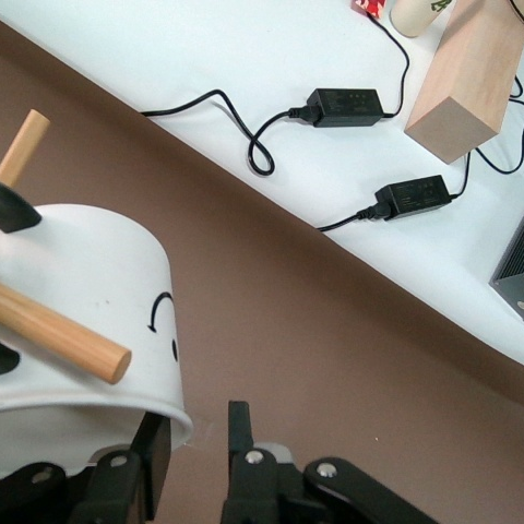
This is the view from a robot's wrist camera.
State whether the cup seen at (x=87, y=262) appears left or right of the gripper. That's left.
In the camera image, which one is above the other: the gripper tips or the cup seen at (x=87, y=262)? The cup seen at (x=87, y=262) appears above the gripper tips in the camera image.
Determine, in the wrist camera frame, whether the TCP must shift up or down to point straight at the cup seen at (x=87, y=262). The gripper should go up.
